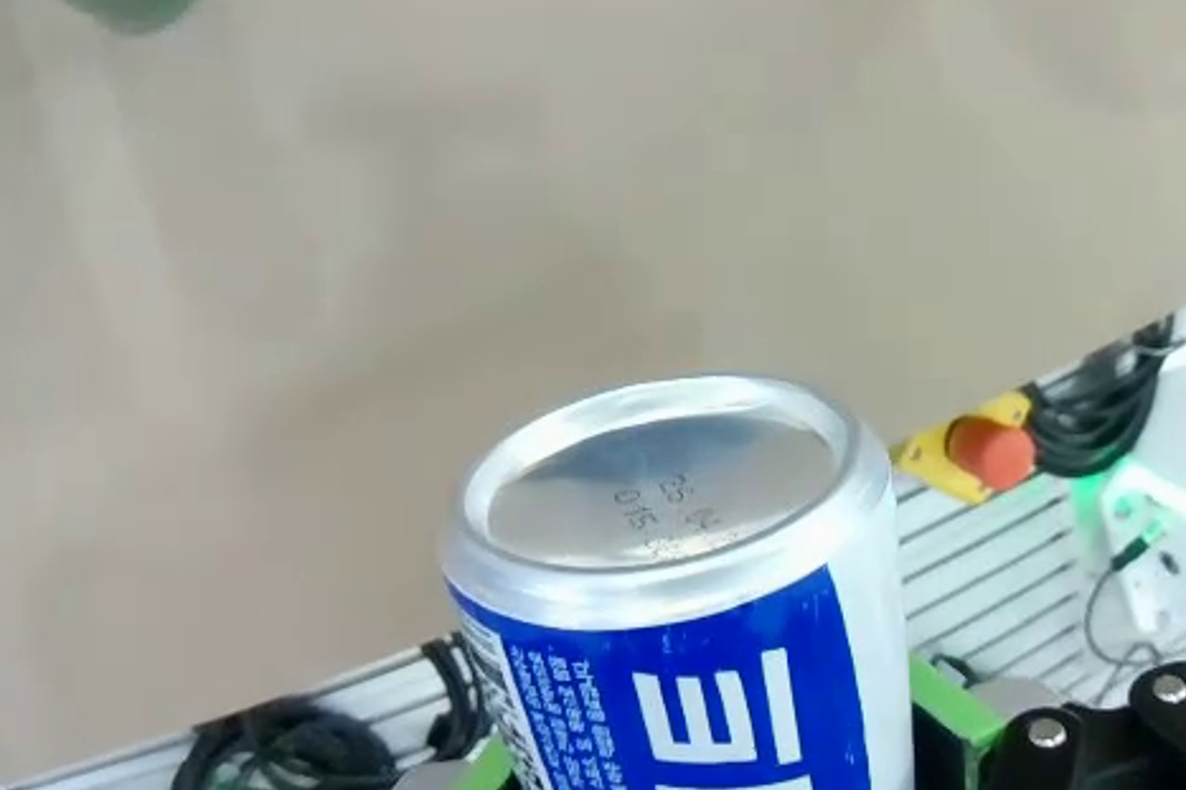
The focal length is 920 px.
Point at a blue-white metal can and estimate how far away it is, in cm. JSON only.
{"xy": [674, 547], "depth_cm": 8.7}
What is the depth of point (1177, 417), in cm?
60.7
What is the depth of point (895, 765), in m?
0.098
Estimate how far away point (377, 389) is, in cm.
35.5
